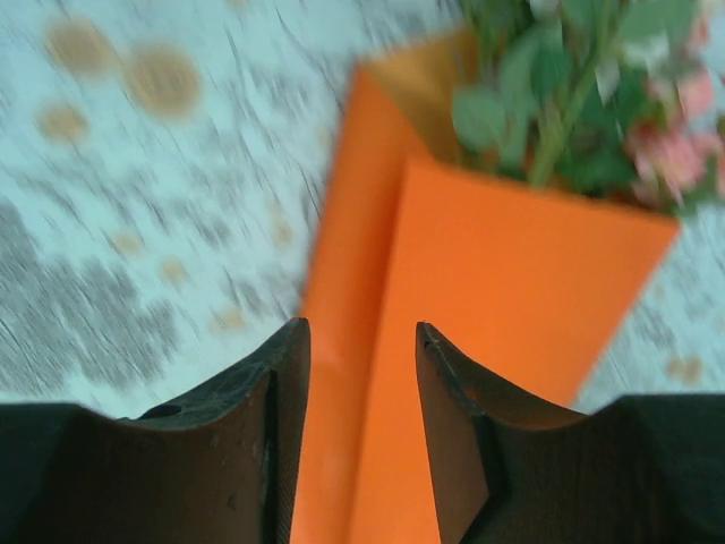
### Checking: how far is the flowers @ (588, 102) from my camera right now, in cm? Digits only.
29.5

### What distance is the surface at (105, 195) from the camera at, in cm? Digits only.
24.0

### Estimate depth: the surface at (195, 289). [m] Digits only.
0.269

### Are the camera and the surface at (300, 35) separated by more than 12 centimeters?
Yes.

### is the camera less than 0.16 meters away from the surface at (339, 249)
No.

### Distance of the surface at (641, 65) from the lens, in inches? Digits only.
12.2

